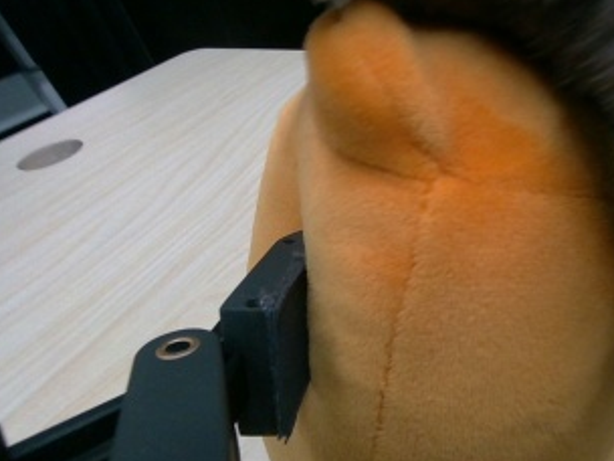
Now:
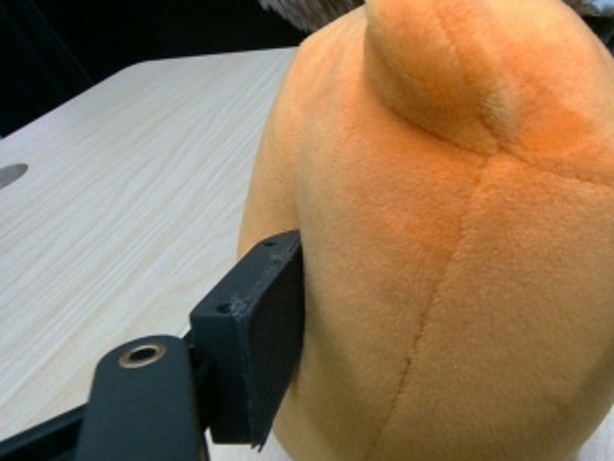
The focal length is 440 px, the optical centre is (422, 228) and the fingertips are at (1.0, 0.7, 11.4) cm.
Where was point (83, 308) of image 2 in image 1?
[119, 301]
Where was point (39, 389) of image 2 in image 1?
[68, 383]
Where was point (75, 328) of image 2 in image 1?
[109, 322]
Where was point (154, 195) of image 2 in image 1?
[199, 190]
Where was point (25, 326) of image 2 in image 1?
[62, 312]
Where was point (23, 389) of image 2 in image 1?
[52, 381]
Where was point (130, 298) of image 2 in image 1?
[165, 297]
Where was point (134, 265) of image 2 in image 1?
[172, 263]
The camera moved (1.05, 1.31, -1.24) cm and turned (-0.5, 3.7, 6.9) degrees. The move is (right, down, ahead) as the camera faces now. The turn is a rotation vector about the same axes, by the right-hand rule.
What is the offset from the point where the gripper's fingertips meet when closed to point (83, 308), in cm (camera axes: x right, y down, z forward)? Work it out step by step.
Match in image 1: (119, 301)
Lens distortion: small
Corrected for the turn = (119, 301) rotated by (0.5, -3.7, -6.9) degrees = (87, 340)
Shift in y = 340 - 308 = 32 px
Pixels from centre = 340 - 228 = 112 px
Depth = (focal length × move down - pixels from centre × move ahead) / shift = (440 × 1.31 - 112 × (-1.24)) / 32 = (576.4 - (-138.88)) / 32 = 715.28 / 32 = 22.4 cm
Right of the camera ≈ -17.5 cm
Down from the camera ≈ 4.1 cm
Offset = (right, down, depth) - fingertips = (-17.5, 4.1, 22.4) - (1.0, 0.7, 11.4) = (-18.5, 3.4, 11.0) cm
Between the fingers? no
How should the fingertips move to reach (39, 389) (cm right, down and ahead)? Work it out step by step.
Match in image 1: (68, 383)
Lens distortion: small
Corrected for the turn = (68, 383) rotated by (0.5, -3.7, -6.9) degrees = (43, 432)
Shift in y = 432 - 389 = 43 px
Pixels from centre = 432 - 228 = 204 px
Depth = (focal length × move down - pixels from centre × move ahead) / shift = (440 × 1.31 - 204 × (-1.24)) / 43 = (576.4 - (-252.96)) / 43 = 829.36 / 43 = 19.3 cm
Right of the camera ≈ -17.0 cm
Down from the camera ≈ 7.1 cm
Offset = (right, down, depth) - fingertips = (-17.0, 7.1, 19.3) - (1.0, 0.7, 11.4) = (-18.0, 6.4, 7.9) cm
Between the fingers? no
